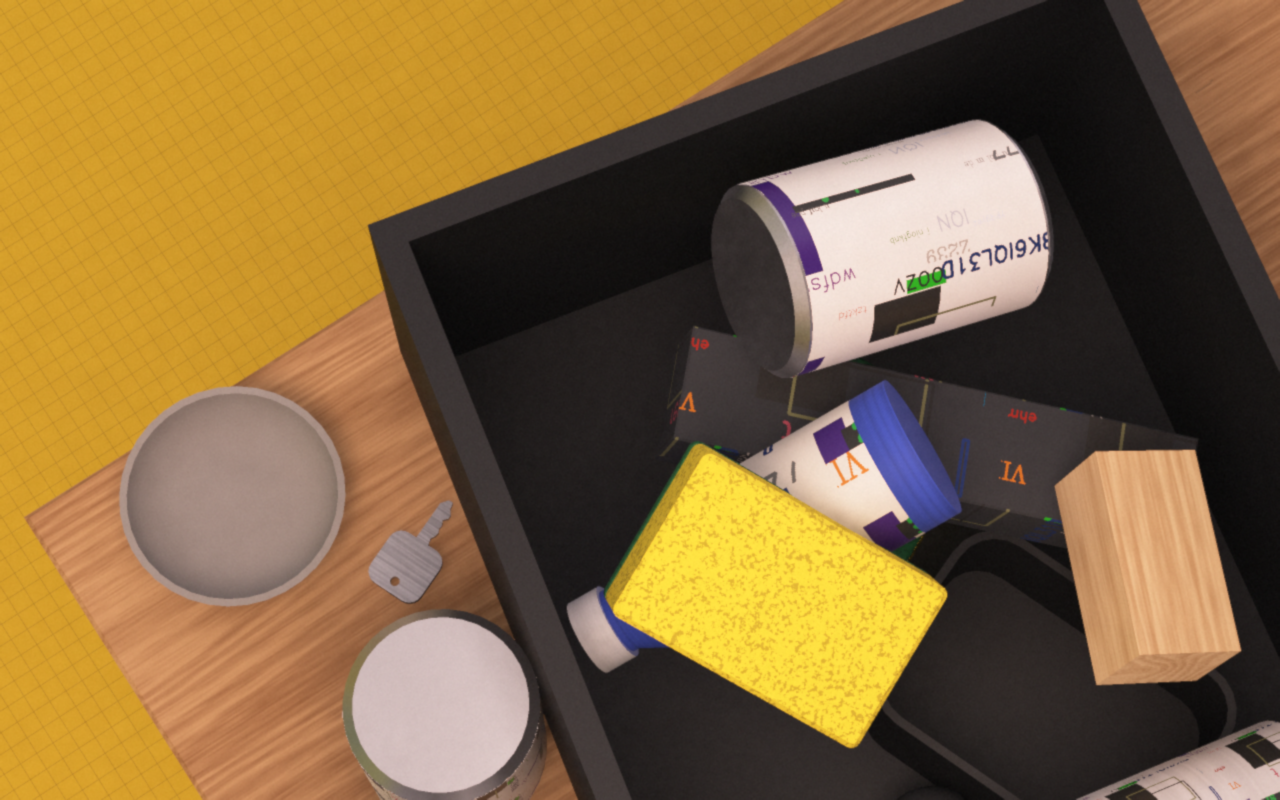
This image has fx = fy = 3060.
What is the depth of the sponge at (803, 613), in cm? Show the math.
Real span ≈ 10.7 cm
Endpoints: (644, 521), (902, 670)
Span in the image = √((902 − 644)² + (670 − 521)²) = 298 px
Depth = focal length × real span ÷ span in the image = 3060 × 10.7 ÷ 298 = 109.9 cm
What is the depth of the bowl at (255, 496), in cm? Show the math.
Real span ≈ 9.2 cm
Endpoints: (119, 496), (344, 496)
Span in the image = 344 − 119 = 225 px
Depth = focal length × real span ÷ span in the image = 3060 × 9.2 ÷ 225 = 125.1 cm
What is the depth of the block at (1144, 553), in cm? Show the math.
Real span ≈ 8.7 cm
Endpoints: (1123, 451), (1171, 681)
Span in the image = √((1171 − 1123)² + (681 − 451)²) = 235 px
Depth = focal length × real span ÷ span in the image = 3060 × 8.7 ÷ 235 = 113.3 cm
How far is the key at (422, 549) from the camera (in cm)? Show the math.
Real span ≈ 2.3 cm
Endpoints: (396, 531), (442, 563)
Span in the image = √((442 − 396)² + (563 − 531)²) = 56 px
Depth = focal length × real span ÷ span in the image = 3060 × 2.3 ÷ 56 = 125.7 cm
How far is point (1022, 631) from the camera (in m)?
1.254
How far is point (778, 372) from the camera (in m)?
1.133
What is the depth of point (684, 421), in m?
1.148
